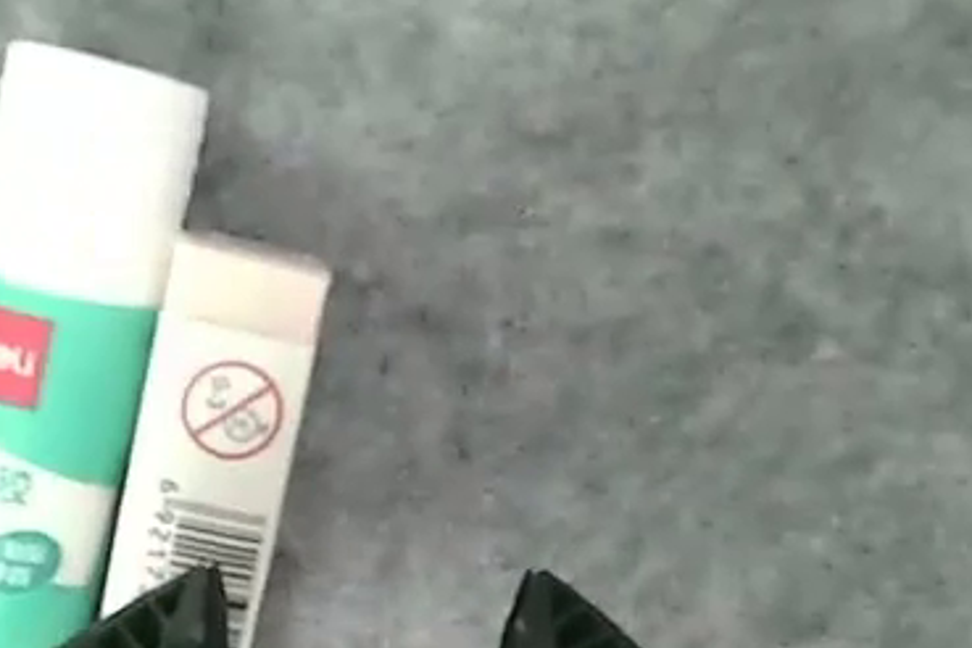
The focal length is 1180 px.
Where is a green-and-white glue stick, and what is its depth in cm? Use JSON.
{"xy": [43, 412], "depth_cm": 12.4}
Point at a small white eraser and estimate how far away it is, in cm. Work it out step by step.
Location: (225, 483)
Endpoints: (134, 458), (283, 489)
Apparent size = √((283 - 134)² + (489 - 458)²) = 152 px
Actual size ≈ 1.7 cm
Distance = focal length · actual size / apparent size = 1180 · 1.7 / 152 = 13.2 cm
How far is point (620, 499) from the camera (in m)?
0.14
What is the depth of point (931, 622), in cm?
14.3
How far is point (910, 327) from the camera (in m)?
0.14
